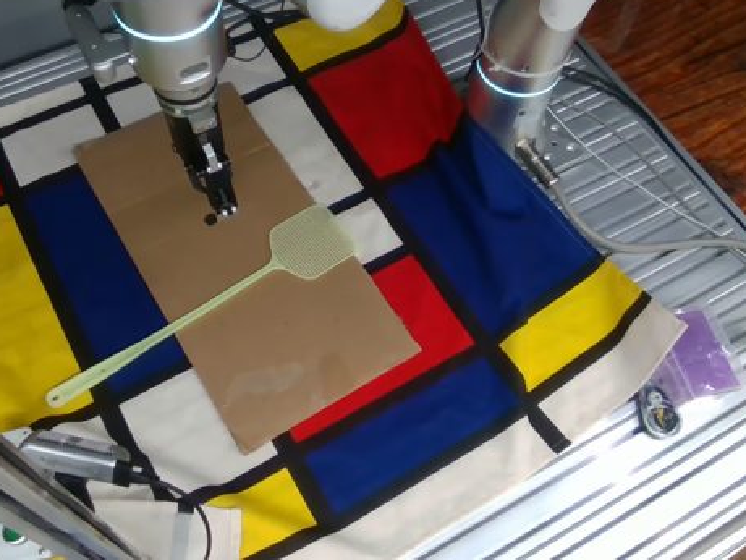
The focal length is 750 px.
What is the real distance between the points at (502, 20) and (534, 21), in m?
0.054
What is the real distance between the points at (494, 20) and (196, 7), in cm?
51.0
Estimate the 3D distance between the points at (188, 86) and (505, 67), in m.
0.503
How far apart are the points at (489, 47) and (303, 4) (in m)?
0.488
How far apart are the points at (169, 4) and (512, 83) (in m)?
0.579
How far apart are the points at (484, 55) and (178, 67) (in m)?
0.526
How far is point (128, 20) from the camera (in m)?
0.667
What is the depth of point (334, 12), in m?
0.627
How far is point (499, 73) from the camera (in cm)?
106.0
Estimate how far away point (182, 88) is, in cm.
73.7
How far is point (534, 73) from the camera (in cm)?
103.7
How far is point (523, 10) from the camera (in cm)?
95.9
